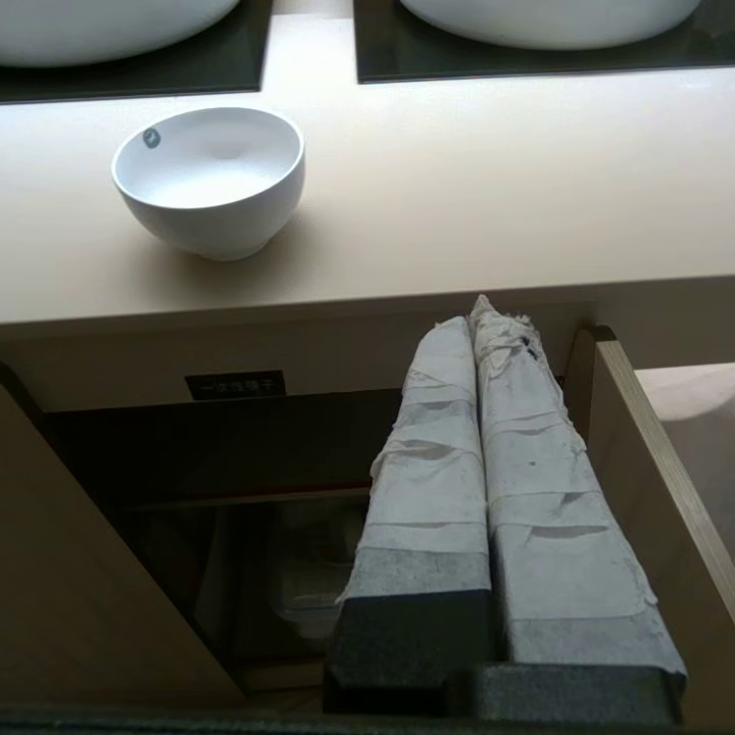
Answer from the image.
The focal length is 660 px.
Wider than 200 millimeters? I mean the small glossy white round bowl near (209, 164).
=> no
